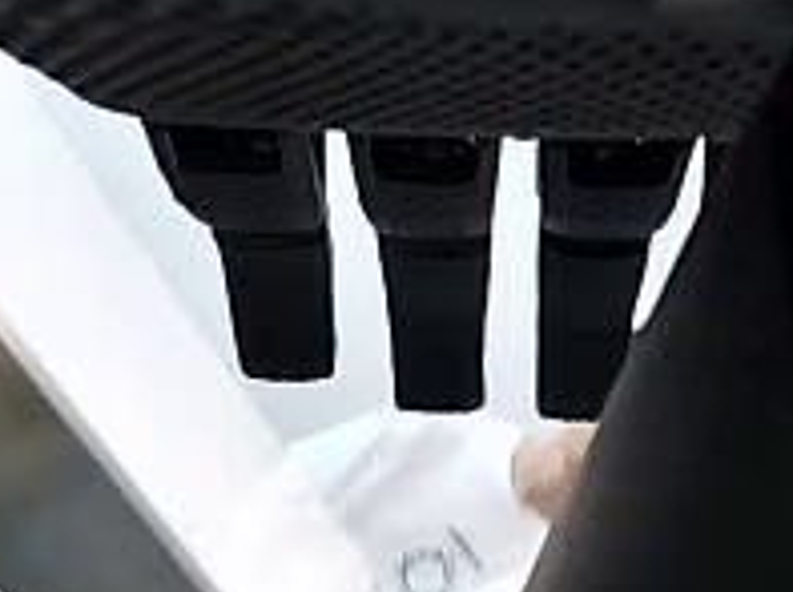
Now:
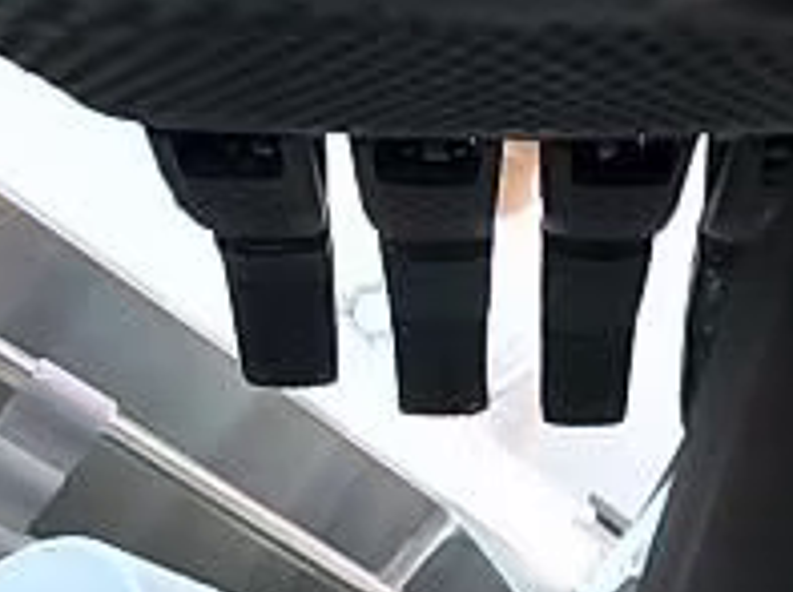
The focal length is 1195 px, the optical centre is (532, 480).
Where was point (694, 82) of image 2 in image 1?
on the gripper
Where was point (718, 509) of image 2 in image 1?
on the gripper
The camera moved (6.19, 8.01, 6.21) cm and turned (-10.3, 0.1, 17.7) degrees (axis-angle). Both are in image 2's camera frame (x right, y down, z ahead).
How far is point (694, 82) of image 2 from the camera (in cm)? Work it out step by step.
Same point in image 1: it moves with the camera, so can't triangulate
Depth ≈ 7.0 cm
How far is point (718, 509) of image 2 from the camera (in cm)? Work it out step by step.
Same point in image 1: it moves with the camera, so can't triangulate
Depth ≈ 5.5 cm
